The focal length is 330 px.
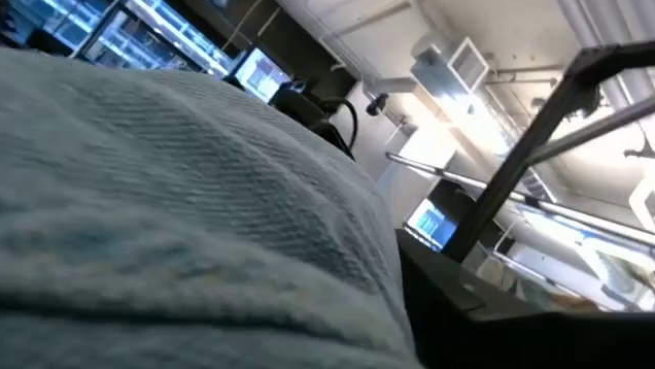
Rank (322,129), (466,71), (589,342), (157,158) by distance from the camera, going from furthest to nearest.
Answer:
(466,71), (322,129), (157,158), (589,342)

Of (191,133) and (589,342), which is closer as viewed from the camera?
(589,342)

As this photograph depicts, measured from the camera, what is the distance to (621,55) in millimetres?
530

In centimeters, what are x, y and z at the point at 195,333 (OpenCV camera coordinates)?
(-1.4, 1.6, 3.5)

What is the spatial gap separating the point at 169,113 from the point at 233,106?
0.062ft

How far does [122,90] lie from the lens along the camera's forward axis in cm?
6.4

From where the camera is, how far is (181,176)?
0.059 meters

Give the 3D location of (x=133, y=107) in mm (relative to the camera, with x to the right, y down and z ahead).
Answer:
(-36, -14, 62)

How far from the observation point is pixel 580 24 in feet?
4.701

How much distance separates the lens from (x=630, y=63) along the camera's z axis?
527 mm

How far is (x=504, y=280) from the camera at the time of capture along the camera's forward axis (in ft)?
7.315

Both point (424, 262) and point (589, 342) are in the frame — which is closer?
point (589, 342)

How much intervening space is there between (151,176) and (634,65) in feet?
2.385

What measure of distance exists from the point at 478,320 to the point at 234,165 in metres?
0.050

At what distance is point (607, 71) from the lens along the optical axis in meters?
0.558

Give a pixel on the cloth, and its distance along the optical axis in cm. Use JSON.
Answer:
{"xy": [184, 206], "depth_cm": 5.7}

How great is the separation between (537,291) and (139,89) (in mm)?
2480

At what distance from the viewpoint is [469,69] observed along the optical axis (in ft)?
8.335
